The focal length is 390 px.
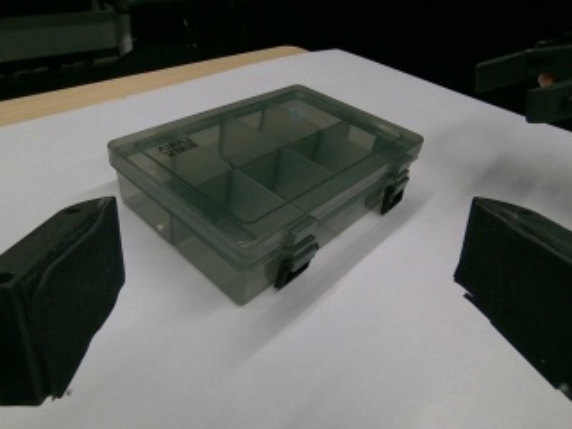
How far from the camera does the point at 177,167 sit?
9.53 inches

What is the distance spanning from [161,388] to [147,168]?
5.02 inches

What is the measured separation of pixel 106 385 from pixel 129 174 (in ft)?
0.402

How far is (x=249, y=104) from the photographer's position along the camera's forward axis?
33.0 cm

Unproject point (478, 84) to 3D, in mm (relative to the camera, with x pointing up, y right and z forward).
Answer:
(115, 170, 352)

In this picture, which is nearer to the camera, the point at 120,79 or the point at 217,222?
the point at 217,222

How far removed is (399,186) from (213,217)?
15.4 centimetres

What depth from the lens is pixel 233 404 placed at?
177 mm

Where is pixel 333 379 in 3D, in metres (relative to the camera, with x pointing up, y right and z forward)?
(-0.083, 0.023, 0.195)

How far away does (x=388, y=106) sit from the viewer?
0.487 meters

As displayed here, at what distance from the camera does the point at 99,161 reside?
1.009 feet

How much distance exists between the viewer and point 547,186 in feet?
1.270

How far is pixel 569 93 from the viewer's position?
25.9 centimetres

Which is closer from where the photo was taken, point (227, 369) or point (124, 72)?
point (227, 369)

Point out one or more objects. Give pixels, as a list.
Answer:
- box (263, 176)

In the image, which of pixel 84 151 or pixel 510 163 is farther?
pixel 510 163

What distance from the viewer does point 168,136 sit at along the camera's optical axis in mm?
278

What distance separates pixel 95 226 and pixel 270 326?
149 mm
